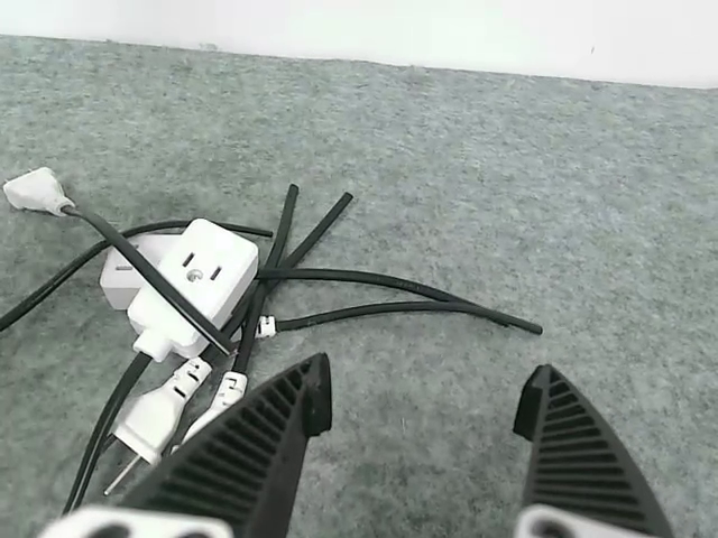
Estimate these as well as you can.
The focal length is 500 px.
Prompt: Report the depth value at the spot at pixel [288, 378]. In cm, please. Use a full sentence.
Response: From the lens, the spot at pixel [288, 378] is about 11 cm away.

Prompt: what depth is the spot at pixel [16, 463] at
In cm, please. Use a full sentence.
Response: The spot at pixel [16, 463] is at a depth of 18 cm.

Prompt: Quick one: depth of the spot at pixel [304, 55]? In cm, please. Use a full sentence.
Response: Seen from the camera, the spot at pixel [304, 55] lies at a depth of 42 cm.

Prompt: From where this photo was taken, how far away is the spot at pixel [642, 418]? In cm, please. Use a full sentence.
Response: The spot at pixel [642, 418] sits 23 cm from the camera.

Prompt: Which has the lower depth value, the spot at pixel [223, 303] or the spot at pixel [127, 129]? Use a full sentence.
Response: Of the two, the spot at pixel [223, 303] and the spot at pixel [127, 129], the one nearest the camera is the spot at pixel [223, 303].

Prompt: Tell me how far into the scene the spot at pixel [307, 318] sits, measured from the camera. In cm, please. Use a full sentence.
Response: The spot at pixel [307, 318] has a depth from the camera of 23 cm.

